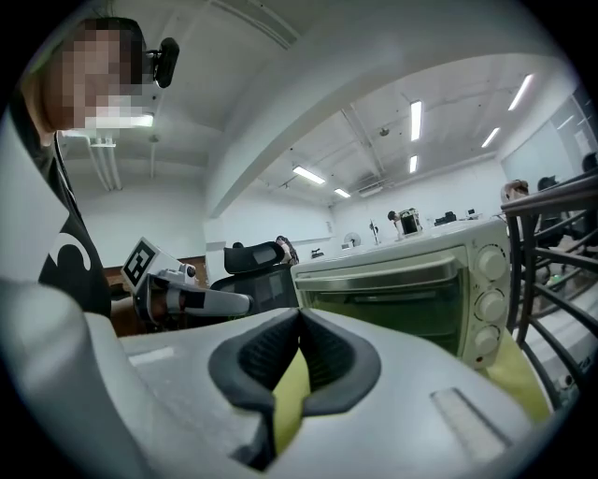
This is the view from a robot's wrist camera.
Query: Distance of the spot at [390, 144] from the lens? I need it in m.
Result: approx. 3.216 m
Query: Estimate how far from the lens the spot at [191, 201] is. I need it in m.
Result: approx. 2.372 m
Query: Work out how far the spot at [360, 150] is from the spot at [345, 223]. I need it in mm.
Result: approx. 3214 mm
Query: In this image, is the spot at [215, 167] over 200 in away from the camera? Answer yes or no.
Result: no
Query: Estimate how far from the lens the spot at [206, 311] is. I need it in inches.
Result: approx. 5.6 in
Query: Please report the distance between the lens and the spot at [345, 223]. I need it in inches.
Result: approx. 235.0 in
